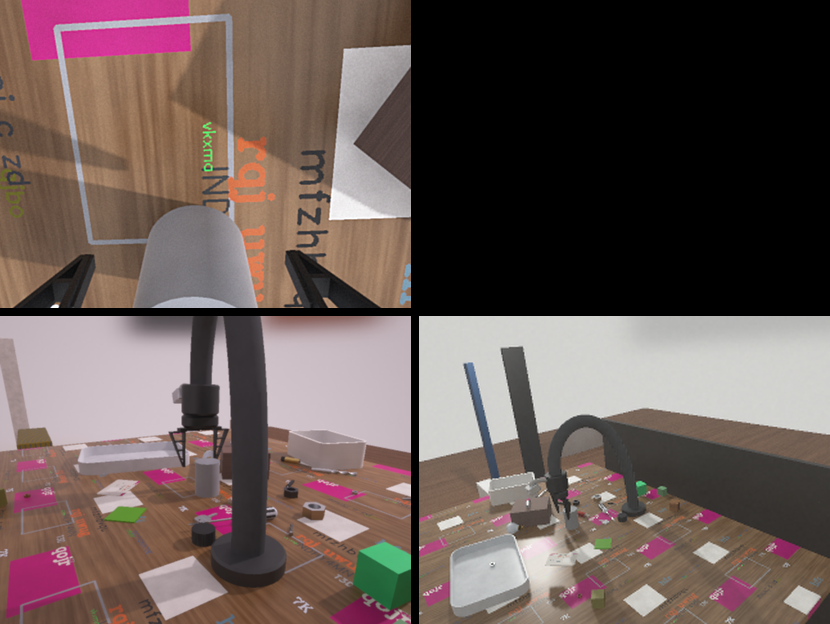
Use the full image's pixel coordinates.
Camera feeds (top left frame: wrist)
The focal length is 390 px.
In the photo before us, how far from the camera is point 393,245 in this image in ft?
0.632

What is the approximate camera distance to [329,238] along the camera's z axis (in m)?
0.191

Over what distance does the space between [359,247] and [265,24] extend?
11.3cm

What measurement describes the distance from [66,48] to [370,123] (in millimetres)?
130

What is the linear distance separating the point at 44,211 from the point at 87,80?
67 mm

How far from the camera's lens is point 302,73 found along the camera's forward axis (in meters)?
0.166

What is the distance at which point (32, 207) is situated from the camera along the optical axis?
18.2 cm

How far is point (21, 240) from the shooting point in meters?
0.188

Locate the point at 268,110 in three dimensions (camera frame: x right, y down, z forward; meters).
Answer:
(0.026, -0.019, 0.170)

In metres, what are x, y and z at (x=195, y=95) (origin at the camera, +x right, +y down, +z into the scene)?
(-0.004, -0.025, 0.167)

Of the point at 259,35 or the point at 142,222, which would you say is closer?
the point at 259,35

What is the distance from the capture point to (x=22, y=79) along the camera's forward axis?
0.163 m

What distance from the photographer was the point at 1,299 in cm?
19.9

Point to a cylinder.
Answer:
(195, 301)

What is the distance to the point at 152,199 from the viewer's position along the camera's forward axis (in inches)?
7.17

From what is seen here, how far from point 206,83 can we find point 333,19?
5.5 centimetres
